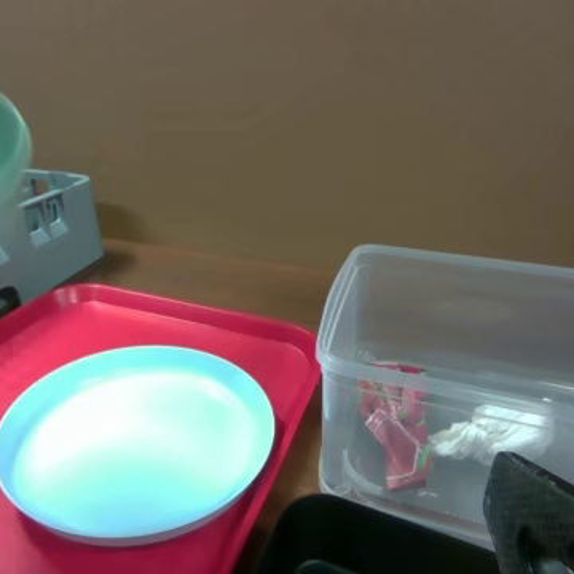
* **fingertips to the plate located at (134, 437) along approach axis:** 21.2 centimeters
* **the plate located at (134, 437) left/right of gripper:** Left
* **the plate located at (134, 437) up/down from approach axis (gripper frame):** 17.5 centimeters down
